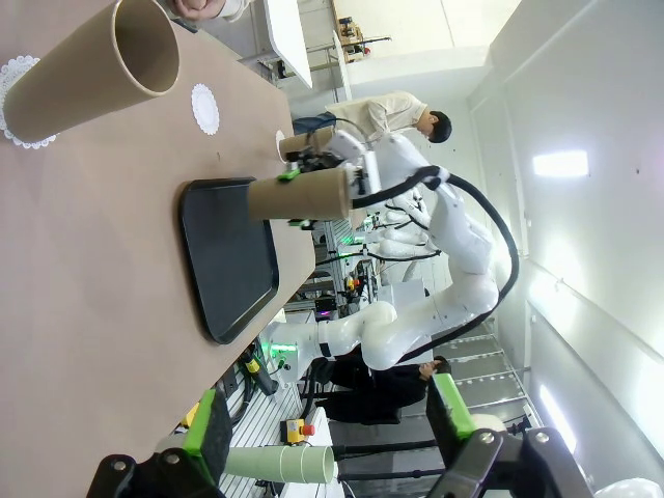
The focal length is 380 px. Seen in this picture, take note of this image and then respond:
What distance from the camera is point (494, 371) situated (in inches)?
178.96

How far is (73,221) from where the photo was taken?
315 millimetres

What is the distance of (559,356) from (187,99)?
3891mm

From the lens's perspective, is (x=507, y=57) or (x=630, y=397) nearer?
(x=630, y=397)

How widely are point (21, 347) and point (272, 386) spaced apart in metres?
0.817

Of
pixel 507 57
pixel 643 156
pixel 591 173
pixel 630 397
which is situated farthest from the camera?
pixel 507 57

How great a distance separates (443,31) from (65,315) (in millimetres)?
4930

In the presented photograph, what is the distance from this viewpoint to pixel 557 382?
3.244m

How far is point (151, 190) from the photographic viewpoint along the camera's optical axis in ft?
1.487

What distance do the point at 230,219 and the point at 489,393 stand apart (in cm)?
450.7

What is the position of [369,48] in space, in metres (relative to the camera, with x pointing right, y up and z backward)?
(0.479, 2.559, -4.198)

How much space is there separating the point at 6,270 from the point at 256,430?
0.850m

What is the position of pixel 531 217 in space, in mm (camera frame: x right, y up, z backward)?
(2171, 396, -3679)

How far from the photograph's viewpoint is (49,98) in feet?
0.687

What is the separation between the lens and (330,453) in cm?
74.5

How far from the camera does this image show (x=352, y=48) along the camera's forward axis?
4185 millimetres

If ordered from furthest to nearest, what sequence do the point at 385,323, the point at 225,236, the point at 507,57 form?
1. the point at 507,57
2. the point at 385,323
3. the point at 225,236

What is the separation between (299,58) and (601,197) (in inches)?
92.94

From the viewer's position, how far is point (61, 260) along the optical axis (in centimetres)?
29.6

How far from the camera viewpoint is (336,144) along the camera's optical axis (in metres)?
0.680

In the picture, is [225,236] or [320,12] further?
[320,12]

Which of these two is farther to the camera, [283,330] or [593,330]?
[593,330]

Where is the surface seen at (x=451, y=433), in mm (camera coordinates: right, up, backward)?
(35, -52, -98)
